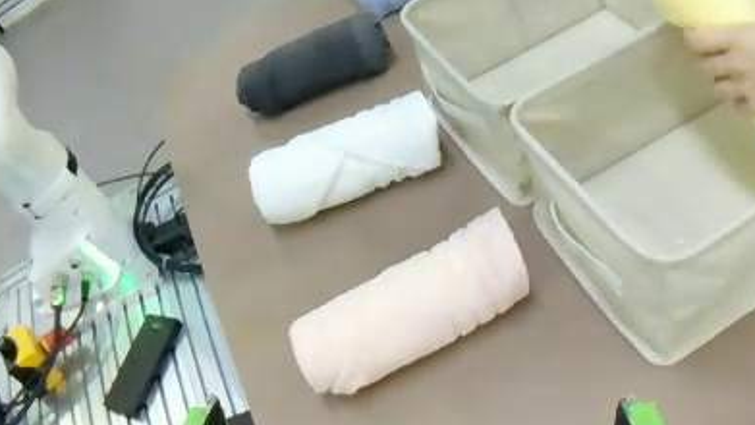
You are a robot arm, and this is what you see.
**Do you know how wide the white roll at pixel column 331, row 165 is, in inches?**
Somewhere near 3.3 in.

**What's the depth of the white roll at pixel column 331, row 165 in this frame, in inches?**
Approximately 28.8 in.

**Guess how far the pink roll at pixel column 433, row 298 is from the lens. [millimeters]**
Maybe 591 mm.

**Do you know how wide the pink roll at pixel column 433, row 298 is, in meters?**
Close to 0.081 m.

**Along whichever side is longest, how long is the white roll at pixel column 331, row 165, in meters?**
About 0.209 m, I think.

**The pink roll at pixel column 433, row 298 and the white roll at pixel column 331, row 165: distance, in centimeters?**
My estimate is 21.5 cm.

